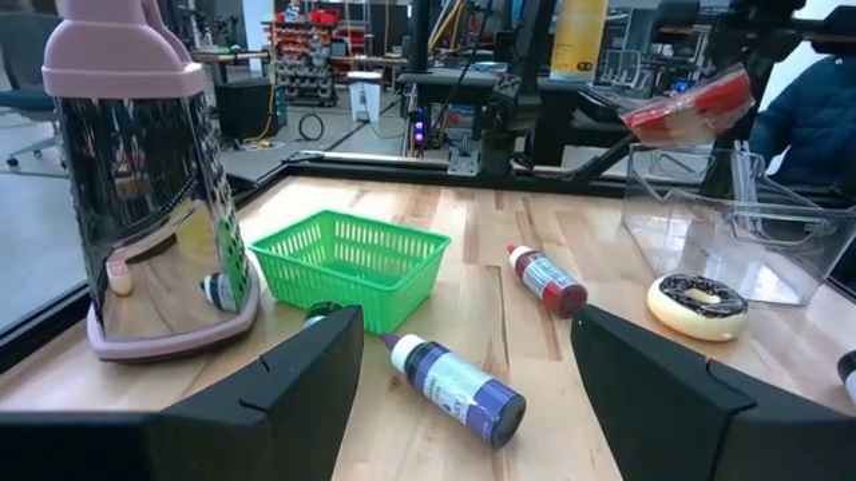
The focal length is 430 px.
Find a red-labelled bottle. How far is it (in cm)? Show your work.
Location: (563, 294)
Edge pixels: (531, 290), (557, 265)
Apparent size = √((557 − 531)² + (290 − 265)²) = 36 px
True size ≈ 3.4 cm
Depth = focal length × true size / apparent size = 430 × 3.4 / 36 = 40.6 cm
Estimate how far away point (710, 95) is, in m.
0.38
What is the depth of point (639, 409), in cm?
7.9
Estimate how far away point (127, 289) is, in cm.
29.8
